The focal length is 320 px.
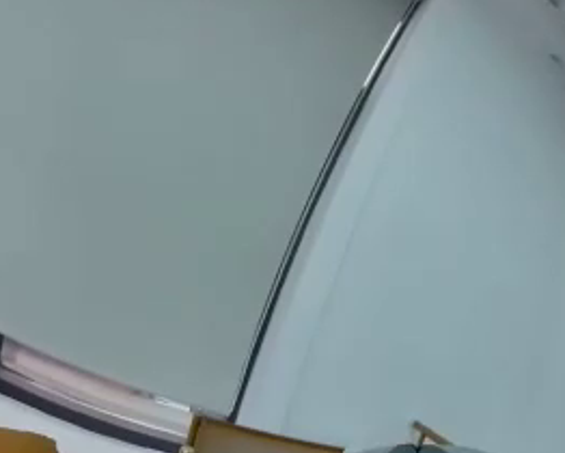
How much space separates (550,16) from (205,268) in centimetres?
190.4

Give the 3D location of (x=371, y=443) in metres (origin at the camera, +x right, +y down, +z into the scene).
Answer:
(0.233, 0.675, 0.857)

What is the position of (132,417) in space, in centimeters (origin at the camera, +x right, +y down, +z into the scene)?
(-53.3, 58.4, 100.5)

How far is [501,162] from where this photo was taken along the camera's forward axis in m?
1.06

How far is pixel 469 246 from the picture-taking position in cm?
98.8

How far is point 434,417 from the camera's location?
2.901ft

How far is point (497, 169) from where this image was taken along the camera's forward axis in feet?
3.46

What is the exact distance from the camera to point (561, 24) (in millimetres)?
1154

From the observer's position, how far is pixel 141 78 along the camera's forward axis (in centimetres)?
109.1

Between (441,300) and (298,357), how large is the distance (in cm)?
49.2

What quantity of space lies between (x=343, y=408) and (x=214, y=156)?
0.87 m

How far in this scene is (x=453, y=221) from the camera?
99.4cm

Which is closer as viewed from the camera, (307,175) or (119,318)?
(119,318)

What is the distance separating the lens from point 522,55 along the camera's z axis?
1172mm

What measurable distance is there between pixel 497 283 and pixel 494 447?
2.220ft

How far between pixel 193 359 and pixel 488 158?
122.8 centimetres

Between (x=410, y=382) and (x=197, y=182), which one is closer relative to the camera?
(x=410, y=382)

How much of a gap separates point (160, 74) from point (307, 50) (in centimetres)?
50.5

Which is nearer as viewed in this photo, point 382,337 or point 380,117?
point 382,337

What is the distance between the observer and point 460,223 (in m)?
1.00

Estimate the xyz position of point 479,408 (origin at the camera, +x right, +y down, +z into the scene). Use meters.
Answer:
(0.674, 0.667, 0.905)
